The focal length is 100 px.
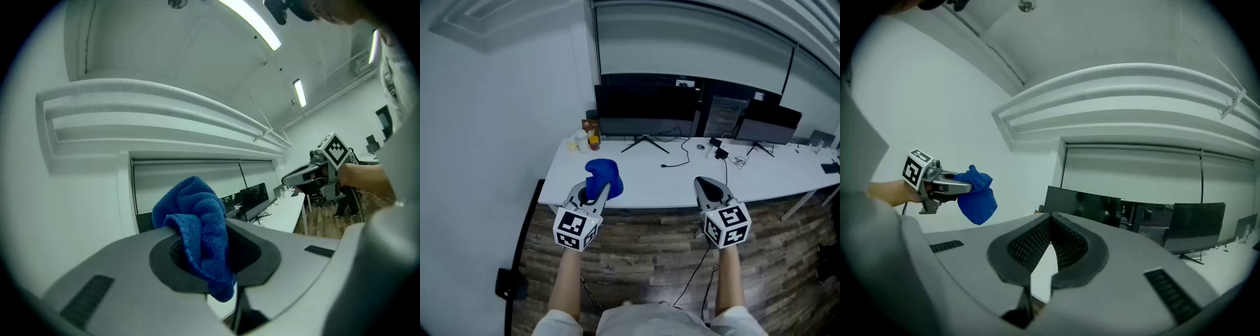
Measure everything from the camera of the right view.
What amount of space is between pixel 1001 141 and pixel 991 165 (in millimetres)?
398

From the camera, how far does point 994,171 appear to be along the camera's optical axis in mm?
1361

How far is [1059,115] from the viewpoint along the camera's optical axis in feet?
3.705

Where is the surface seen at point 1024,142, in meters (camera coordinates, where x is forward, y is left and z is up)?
(1.527, 0.411, 0.358)

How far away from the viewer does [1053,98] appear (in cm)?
93.2

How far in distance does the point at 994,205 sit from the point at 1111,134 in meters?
1.116

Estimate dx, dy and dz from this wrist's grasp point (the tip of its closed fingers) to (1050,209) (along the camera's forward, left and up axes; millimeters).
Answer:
(747, -4, -343)

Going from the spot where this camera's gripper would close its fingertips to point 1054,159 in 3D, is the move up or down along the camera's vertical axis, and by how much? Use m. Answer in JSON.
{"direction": "up", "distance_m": 0.125}

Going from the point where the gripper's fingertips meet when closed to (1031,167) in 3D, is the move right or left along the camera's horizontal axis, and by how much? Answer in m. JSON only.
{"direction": "left", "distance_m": 0.248}

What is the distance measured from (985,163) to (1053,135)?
1004 mm

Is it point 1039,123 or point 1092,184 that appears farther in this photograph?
point 1039,123

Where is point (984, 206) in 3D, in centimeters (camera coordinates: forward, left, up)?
(22.3, 17.6, -11.1)

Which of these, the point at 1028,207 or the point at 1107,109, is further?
the point at 1028,207

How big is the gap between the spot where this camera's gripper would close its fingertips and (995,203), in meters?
0.217

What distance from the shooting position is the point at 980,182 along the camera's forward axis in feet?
0.740

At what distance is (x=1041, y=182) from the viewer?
120.8cm

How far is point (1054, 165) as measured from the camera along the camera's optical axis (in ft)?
3.763

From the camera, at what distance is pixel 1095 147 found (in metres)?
1.158

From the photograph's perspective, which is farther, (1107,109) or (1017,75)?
(1017,75)

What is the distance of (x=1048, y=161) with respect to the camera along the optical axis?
1207mm

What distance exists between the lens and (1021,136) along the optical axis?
1597 millimetres

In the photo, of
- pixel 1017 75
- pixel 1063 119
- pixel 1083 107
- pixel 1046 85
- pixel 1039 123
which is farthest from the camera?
pixel 1017 75

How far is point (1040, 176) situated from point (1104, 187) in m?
0.772

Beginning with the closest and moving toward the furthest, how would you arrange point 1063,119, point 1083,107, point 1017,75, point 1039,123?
point 1083,107 → point 1063,119 → point 1039,123 → point 1017,75

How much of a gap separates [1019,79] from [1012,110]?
0.834 m

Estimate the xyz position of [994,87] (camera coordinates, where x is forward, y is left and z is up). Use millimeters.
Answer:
(1203, 896, 1227)

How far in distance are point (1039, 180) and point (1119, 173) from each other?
937 mm
